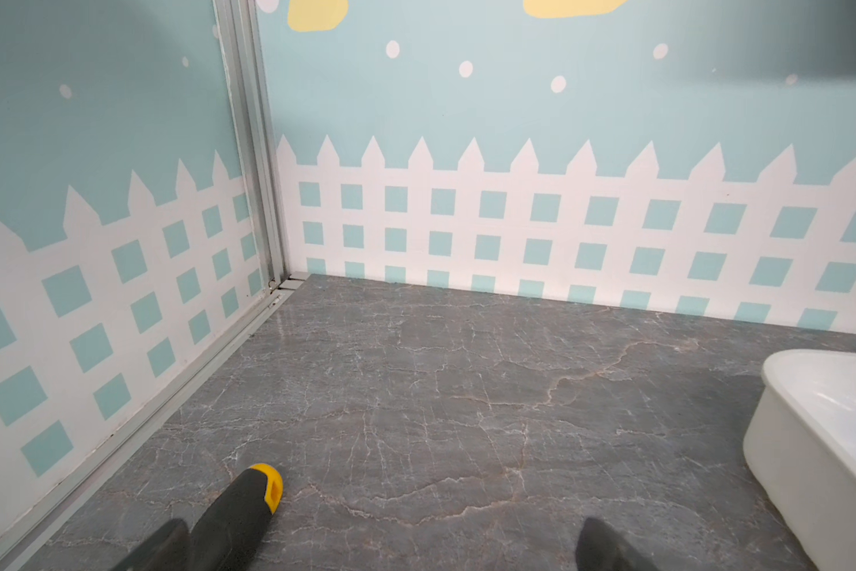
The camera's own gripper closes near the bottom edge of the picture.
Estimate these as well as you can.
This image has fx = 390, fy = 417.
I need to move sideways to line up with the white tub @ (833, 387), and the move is 28.3 cm right.
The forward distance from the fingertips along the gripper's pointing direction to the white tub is 13.4 cm.
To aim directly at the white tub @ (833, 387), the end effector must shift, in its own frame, down.
